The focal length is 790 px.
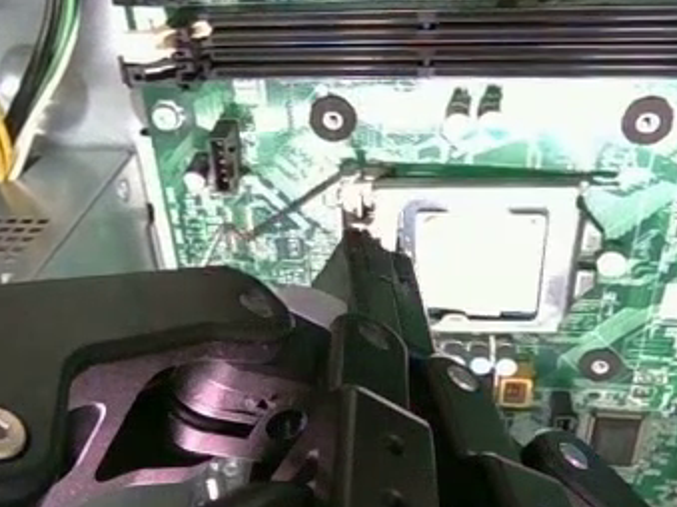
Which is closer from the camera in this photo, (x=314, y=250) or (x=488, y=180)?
(x=488, y=180)

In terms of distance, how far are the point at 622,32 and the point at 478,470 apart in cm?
11.7

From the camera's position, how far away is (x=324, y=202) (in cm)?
21.7

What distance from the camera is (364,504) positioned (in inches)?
3.09

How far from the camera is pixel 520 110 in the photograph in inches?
7.71

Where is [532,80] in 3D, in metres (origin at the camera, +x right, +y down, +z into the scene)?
(0.045, -0.040, 0.192)

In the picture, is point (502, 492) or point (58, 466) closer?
point (58, 466)

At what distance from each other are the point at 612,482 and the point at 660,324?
0.381 feet

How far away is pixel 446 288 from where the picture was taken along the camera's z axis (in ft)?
0.717

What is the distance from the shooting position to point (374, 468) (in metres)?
0.085

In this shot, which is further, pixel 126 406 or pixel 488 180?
pixel 488 180

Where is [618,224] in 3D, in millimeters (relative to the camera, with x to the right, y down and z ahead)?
(72, -7, 208)

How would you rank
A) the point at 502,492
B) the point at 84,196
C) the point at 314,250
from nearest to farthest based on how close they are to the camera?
the point at 502,492 < the point at 84,196 < the point at 314,250

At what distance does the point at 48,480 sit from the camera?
0.227 ft

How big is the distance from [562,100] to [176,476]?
13.3cm

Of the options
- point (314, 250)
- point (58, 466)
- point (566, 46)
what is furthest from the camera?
point (314, 250)

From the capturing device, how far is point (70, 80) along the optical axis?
21.8cm

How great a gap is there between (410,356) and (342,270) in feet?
0.088

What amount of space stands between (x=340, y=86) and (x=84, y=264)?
0.077m

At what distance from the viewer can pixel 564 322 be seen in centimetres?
22.7

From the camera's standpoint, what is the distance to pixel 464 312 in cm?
22.2

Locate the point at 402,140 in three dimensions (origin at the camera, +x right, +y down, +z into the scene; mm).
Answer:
(16, -28, 204)

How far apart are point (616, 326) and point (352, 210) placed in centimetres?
8.2
